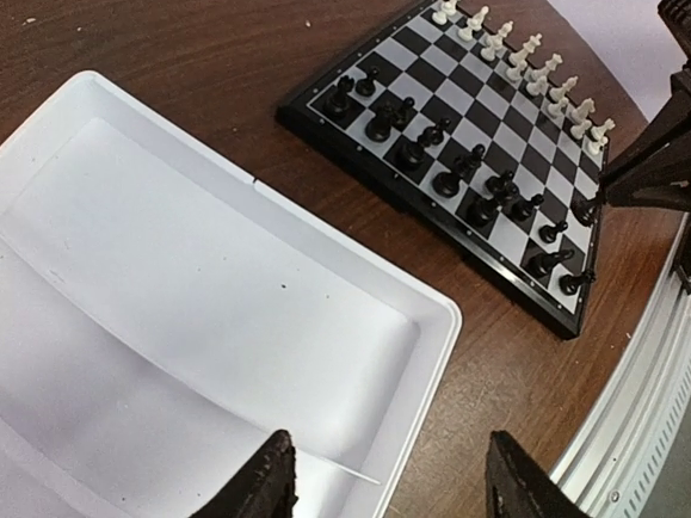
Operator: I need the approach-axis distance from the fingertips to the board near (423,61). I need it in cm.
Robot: About 30.7 centimetres.
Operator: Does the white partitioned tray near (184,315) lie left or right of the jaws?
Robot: Left.
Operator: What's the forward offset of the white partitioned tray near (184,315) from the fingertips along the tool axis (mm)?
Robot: About 96 millimetres.
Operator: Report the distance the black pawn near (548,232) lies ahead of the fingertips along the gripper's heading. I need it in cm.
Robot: About 21.9 centimetres.
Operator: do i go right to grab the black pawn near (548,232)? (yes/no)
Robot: Yes.
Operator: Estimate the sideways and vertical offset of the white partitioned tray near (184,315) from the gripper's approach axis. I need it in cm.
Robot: Left by 11.0 centimetres, down by 2.8 centimetres.
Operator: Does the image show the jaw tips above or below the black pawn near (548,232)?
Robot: Below.
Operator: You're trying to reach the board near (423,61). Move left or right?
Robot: Right.
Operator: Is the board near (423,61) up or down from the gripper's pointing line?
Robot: Up.
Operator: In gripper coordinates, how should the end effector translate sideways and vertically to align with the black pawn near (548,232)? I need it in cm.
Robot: Right by 12.5 centimetres, down by 3.0 centimetres.
